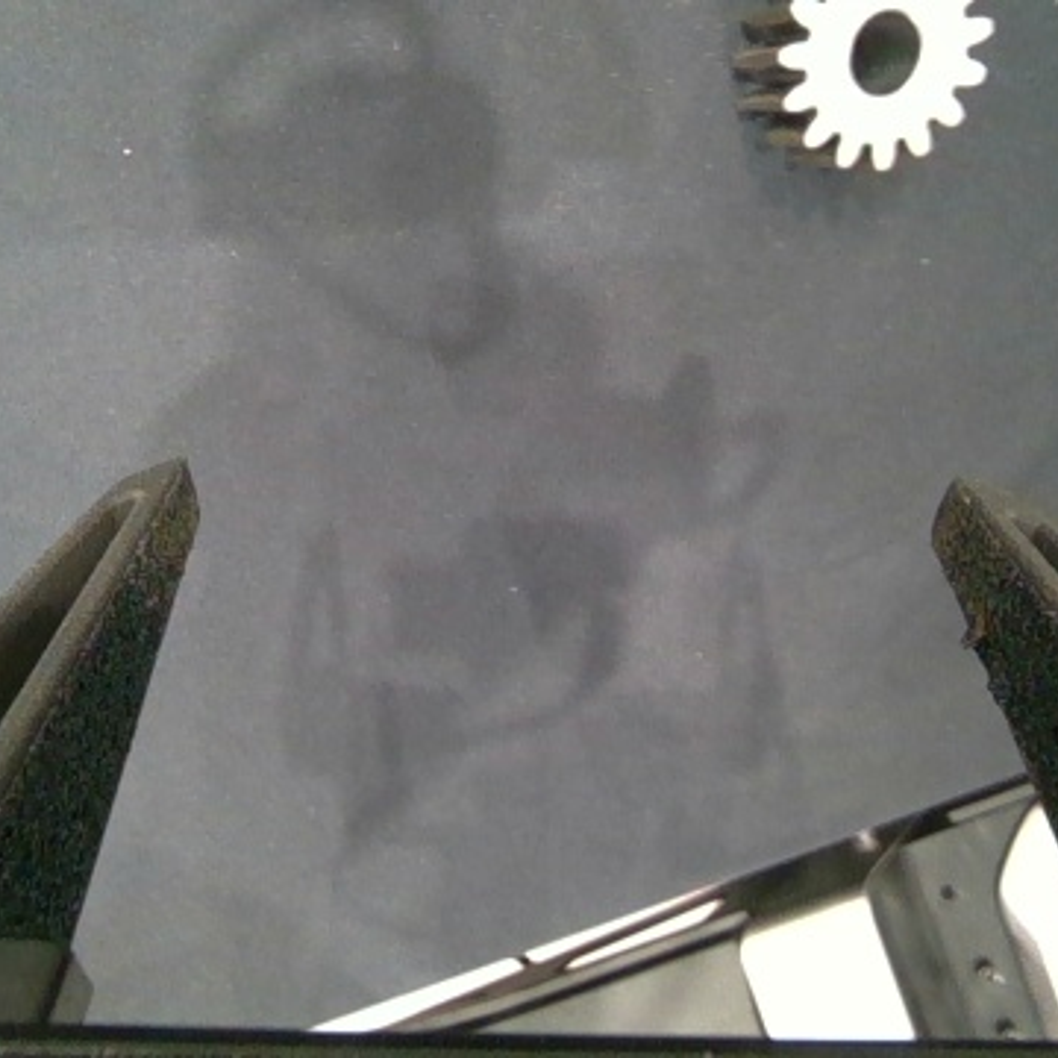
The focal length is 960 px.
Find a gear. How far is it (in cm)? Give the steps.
Location: (856, 69)
Edges: (750, 85), (980, 85)
Size in the image = 980 - 750 = 230 px
Physical size: about 4.4 cm
Distance = focal length * physical size / size in the image = 960 * 4.4 / 230 = 18.4 cm
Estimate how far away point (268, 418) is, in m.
0.22
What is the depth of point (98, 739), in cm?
9.3
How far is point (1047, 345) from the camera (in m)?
0.24
